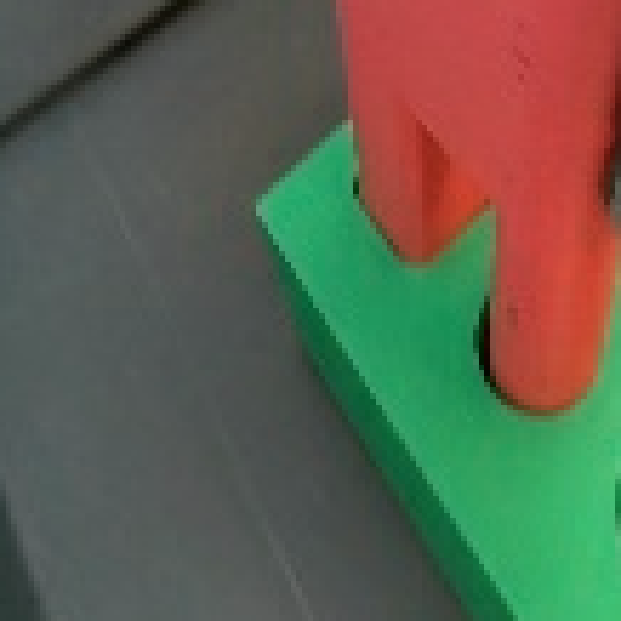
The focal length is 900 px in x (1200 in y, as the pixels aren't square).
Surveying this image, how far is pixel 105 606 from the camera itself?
236mm

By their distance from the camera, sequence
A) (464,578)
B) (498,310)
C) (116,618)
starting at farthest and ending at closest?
1. (116,618)
2. (464,578)
3. (498,310)

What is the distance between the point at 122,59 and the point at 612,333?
0.622ft

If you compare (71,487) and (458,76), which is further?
(71,487)

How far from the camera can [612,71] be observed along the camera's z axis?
0.116 metres

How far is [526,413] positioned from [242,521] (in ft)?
0.285

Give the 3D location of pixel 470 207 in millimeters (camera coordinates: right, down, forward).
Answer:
(35, -17, 194)

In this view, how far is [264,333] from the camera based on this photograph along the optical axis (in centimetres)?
25.6

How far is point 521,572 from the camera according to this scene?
0.550 ft

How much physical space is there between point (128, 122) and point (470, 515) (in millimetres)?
168

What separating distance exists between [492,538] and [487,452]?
0.013 metres

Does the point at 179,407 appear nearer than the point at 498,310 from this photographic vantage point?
No

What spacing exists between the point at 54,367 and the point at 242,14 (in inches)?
4.21

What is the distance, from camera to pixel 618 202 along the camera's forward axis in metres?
0.134

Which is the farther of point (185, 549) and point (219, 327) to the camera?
point (219, 327)

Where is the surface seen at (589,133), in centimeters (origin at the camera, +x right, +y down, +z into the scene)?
(4.1, -1.9, 12.5)

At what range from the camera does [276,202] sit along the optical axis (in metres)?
0.212

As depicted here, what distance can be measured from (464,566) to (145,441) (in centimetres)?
10.0

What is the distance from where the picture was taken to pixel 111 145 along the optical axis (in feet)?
0.961

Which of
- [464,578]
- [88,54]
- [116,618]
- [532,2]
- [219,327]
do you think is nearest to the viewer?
[532,2]

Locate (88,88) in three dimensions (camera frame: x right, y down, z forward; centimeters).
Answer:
(-7.3, -5.6, 30.4)

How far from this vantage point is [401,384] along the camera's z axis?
18.7 cm

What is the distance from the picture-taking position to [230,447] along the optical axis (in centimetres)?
24.5
